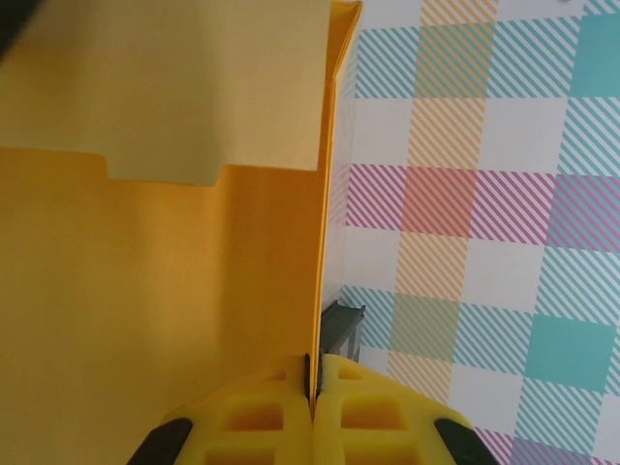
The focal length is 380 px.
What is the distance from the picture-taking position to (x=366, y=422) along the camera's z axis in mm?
71

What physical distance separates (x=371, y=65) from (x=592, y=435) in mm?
550

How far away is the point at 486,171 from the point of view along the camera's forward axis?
0.475 meters

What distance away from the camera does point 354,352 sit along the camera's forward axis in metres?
0.489

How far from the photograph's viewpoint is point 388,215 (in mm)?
524

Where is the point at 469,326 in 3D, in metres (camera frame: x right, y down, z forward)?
(0.220, 0.125, 0.508)

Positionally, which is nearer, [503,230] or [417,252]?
[503,230]

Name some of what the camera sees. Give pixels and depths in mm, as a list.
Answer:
- paper box (173,291): 119 mm

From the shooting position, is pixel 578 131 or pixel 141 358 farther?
pixel 578 131

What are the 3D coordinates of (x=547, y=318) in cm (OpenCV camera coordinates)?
(30.4, 10.6, 47.4)

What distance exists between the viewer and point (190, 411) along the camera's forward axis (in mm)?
65

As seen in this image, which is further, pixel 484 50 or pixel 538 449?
pixel 538 449

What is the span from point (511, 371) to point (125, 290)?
0.529 metres

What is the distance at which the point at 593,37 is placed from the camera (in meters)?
0.419

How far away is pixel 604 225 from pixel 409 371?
12.10 inches

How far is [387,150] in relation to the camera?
0.513 meters

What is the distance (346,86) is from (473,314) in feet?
1.112

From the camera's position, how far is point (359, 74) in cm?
51.0
